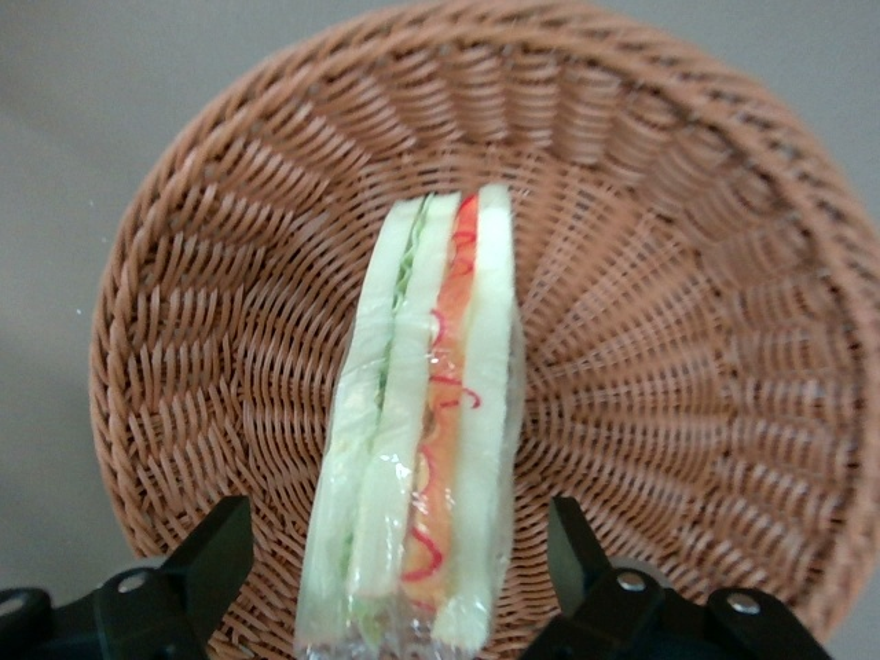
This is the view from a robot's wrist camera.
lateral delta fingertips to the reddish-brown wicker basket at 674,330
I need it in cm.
right: 11 centimetres

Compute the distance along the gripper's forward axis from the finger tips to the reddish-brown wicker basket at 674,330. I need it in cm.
approx. 6 centimetres

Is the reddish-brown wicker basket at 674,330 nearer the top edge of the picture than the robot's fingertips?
yes

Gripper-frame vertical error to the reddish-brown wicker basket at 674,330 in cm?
up: 5 centimetres

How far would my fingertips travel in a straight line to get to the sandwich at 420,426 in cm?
approx. 4 centimetres

